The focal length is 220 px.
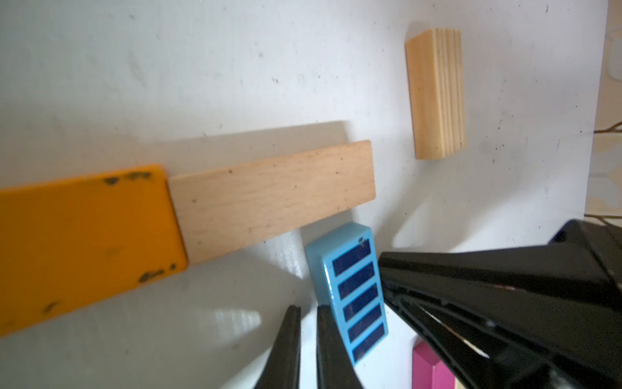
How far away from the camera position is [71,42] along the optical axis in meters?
0.054

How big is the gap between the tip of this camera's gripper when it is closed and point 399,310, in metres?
0.051

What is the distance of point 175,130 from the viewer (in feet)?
0.219

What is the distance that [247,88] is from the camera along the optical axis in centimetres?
7.5

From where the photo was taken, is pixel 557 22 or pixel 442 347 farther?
pixel 557 22

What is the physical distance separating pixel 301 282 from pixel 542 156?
29.7 centimetres

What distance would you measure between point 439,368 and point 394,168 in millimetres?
125

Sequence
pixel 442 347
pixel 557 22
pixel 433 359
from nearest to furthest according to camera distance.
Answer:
pixel 442 347 < pixel 433 359 < pixel 557 22

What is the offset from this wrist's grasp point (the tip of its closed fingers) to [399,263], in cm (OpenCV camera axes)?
(4.5, -1.8, 1.5)

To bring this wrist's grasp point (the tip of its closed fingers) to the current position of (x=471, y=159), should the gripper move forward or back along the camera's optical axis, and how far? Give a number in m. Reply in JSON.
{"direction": "forward", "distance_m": 0.062}

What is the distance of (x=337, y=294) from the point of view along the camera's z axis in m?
0.087

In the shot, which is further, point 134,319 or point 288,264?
point 288,264

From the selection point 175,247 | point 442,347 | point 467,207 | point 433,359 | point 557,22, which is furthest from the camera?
point 557,22

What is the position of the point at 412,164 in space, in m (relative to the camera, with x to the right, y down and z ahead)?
(0.058, -0.016, 0.124)

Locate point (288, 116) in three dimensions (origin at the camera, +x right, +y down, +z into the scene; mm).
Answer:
(-8, -28, 84)

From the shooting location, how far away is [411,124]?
4.76 inches

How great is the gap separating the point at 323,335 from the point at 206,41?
0.098m

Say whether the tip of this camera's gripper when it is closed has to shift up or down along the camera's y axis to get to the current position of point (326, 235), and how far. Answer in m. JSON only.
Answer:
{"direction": "up", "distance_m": 0.033}

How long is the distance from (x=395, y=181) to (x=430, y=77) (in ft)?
0.166

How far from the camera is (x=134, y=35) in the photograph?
59 millimetres

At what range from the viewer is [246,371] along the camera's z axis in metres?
0.087

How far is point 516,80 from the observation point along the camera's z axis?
18.3 centimetres

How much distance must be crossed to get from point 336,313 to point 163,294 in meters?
0.062

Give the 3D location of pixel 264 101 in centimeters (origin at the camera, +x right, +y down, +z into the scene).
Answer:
(-1.6, -3.1, 7.9)

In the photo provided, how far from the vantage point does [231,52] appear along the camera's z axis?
7.1 centimetres

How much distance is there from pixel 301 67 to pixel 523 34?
0.221 meters

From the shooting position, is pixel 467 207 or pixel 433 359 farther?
pixel 467 207
